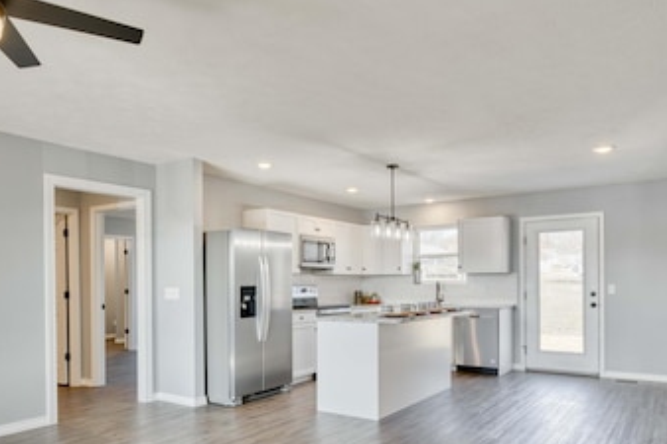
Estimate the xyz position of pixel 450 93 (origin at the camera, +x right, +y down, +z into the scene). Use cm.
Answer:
(78, -83, 371)

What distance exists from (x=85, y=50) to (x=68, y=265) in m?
4.69

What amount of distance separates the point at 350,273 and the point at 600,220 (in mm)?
3484

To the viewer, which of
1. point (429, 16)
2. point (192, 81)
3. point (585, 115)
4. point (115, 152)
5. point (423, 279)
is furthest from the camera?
point (423, 279)

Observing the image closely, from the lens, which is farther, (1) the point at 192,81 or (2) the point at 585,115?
(2) the point at 585,115

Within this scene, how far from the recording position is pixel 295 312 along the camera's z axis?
6.66 metres

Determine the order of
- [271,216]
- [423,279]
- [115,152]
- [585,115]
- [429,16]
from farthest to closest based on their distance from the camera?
[423,279], [271,216], [115,152], [585,115], [429,16]

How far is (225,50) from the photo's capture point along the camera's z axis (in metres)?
3.07

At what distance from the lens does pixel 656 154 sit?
5.36 meters

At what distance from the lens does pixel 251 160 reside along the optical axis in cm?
560

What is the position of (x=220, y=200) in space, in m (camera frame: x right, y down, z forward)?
(-1.33, -0.22, 6.41)

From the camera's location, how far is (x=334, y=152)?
17.2ft

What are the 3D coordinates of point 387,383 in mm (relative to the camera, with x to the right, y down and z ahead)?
(501, 1510, 4805)

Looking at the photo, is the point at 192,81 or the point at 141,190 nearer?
the point at 192,81

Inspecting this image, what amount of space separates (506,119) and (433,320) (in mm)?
2388

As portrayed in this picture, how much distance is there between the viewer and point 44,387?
4683 mm

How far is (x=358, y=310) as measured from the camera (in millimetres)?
7067

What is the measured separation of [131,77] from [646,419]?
16.4 ft

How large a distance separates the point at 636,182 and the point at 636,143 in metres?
2.18

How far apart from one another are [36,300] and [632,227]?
6.73 m

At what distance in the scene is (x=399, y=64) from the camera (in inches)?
128

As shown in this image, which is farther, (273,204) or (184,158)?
(273,204)

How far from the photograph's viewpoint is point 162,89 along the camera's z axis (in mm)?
3659
